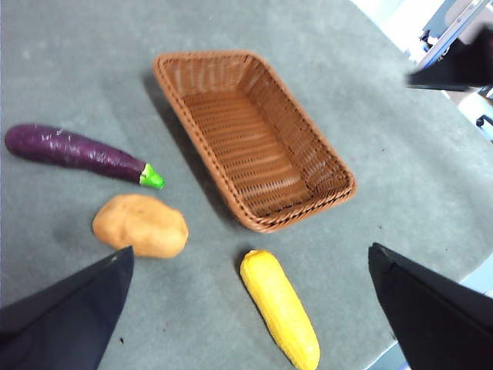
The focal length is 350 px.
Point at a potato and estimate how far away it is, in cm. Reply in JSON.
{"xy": [139, 221], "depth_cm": 34.2}
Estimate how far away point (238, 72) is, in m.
0.589
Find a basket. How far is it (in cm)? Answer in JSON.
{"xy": [276, 171], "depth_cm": 52.7}
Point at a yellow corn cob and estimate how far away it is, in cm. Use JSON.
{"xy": [269, 287], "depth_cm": 37.3}
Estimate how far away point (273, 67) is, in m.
0.696
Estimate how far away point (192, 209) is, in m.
0.440
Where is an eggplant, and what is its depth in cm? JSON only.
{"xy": [38, 142], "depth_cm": 37.6}
